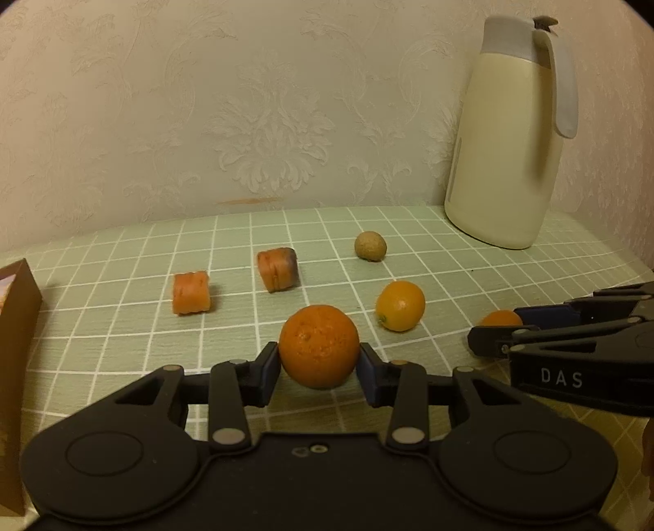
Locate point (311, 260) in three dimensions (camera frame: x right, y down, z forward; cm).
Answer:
(-0.8, -1.4, 26.8)

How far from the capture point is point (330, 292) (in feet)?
0.77

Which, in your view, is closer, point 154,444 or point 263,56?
point 154,444

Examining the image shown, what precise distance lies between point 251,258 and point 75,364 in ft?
0.57

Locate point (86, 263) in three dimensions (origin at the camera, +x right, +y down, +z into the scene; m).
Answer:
(-0.245, -0.014, 0.249)

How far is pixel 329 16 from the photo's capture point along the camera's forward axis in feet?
0.81

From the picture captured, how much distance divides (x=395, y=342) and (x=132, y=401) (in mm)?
161

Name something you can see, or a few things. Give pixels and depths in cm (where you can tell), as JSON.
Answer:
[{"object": "brown box", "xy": [16, 327]}, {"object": "green checked tablecloth", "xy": [122, 327], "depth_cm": 18.9}, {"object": "cream thermos jug", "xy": [506, 139], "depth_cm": 24.5}, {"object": "big orange", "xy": [319, 346], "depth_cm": 13.4}, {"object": "brownish round fruit", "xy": [370, 246], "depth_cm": 26.0}]

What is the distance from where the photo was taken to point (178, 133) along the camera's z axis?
290 millimetres

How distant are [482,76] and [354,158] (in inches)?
7.42

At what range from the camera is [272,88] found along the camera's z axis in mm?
287

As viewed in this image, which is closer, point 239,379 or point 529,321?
point 239,379

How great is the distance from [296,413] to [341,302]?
3.81 inches

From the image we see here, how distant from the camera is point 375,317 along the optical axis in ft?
0.70

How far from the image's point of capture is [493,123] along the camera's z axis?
0.25m

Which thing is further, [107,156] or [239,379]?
[107,156]

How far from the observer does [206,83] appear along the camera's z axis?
0.27m

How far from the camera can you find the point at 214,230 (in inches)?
11.96
